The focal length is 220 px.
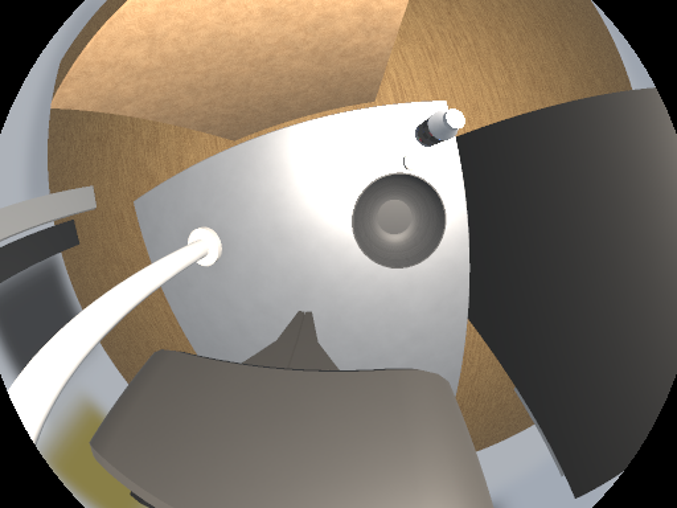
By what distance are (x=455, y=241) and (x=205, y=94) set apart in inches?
33.17

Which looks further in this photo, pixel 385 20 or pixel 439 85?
pixel 439 85

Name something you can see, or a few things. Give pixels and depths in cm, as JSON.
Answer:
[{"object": "bowl", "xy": [398, 220], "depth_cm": 41.5}, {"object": "bottle", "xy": [439, 127], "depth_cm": 26.9}]

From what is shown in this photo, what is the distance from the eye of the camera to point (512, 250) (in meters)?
0.683

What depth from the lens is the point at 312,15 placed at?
0.967ft

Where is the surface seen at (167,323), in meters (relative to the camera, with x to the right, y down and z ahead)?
(-1.589, 0.644, 1.576)

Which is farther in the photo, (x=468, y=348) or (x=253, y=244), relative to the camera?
(x=468, y=348)

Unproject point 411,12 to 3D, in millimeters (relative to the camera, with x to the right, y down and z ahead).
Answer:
(469, -1543, 762)

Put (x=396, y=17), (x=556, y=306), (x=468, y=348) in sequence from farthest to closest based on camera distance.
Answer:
(x=468, y=348) > (x=556, y=306) > (x=396, y=17)

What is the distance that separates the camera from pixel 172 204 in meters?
0.426

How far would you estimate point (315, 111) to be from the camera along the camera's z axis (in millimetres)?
1015

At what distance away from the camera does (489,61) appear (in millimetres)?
827

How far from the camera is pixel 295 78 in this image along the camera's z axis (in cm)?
60.9

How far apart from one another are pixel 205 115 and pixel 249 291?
0.725 meters

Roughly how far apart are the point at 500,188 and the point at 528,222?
0.626ft

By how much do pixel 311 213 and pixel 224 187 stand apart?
198mm

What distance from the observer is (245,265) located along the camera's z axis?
0.464 m

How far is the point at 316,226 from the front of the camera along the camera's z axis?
431mm
